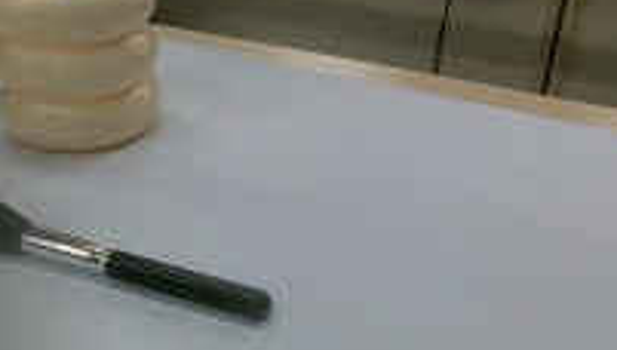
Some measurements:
Q: distance between the point at (333, 250) and the brush at (115, 265)? Measure in cm. Round it. Answer in a sentence.
A: The real-world distance between the point at (333, 250) and the brush at (115, 265) is approximately 10 cm.
Q: Say how far the point at (130, 336) is from the point at (240, 59). Measure in cm. Round it. Answer in a sentence.
A: The direct distance between the point at (130, 336) and the point at (240, 59) works out to 34 cm.
Q: I'd like to know which is nearer the camera: the point at (13, 219) or the point at (38, 323). Answer in a sentence.
A: Of the point at (13, 219) and the point at (38, 323), the camera is closer to the point at (38, 323).
